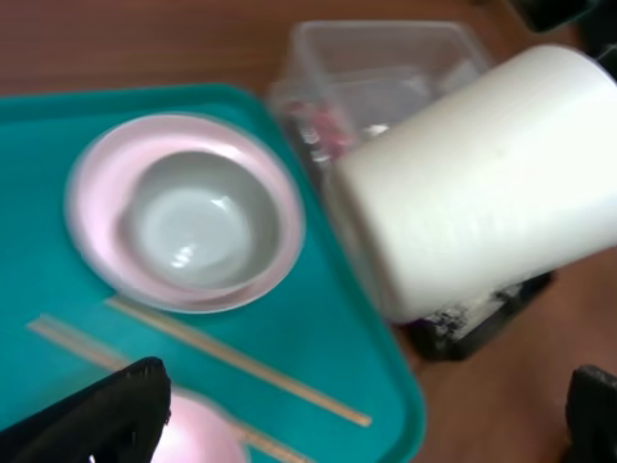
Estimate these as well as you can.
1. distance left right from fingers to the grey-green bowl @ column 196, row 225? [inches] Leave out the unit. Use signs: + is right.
-6.0
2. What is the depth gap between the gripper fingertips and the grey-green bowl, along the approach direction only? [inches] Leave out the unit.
10.1
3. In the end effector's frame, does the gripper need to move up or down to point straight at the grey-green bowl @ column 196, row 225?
down
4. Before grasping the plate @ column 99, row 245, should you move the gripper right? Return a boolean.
false
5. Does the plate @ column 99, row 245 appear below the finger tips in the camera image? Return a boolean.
false
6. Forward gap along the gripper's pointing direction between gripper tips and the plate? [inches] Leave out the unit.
7.9
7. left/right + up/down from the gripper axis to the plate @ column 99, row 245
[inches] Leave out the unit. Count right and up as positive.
[-7.9, -2.8]
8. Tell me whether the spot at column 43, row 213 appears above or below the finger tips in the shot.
above
